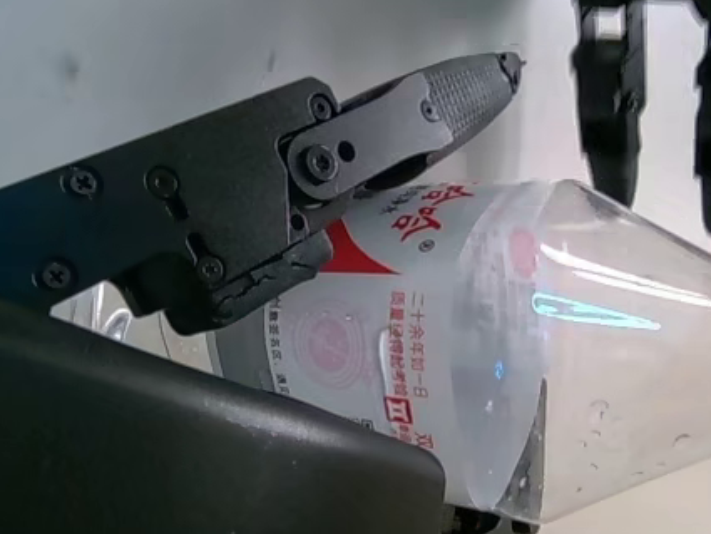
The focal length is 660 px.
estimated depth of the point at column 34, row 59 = 0.155 meters
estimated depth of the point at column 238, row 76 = 0.195 meters
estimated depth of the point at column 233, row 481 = 0.064 meters
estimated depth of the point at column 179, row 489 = 0.061 meters
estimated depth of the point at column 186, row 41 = 0.180 meters
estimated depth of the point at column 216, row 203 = 0.083 meters
